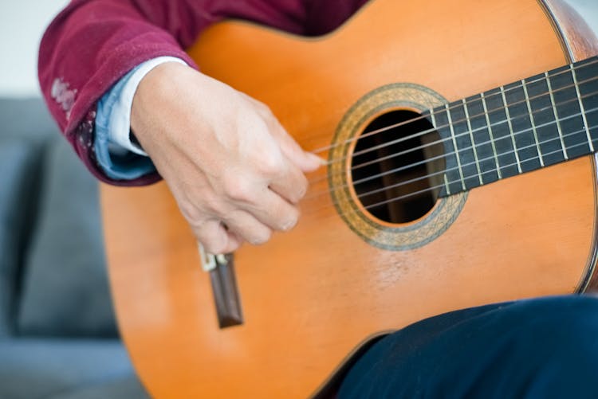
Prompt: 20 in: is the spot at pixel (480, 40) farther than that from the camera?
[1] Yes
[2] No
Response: 1

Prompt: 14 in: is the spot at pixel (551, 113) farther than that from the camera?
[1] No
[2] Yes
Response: 2

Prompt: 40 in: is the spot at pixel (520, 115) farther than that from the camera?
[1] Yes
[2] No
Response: 2

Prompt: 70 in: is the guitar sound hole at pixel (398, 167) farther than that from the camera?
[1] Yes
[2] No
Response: 2

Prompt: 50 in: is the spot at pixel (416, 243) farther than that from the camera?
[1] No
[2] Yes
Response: 1

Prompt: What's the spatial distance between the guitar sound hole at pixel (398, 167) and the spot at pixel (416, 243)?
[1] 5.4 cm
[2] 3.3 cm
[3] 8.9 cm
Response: 3

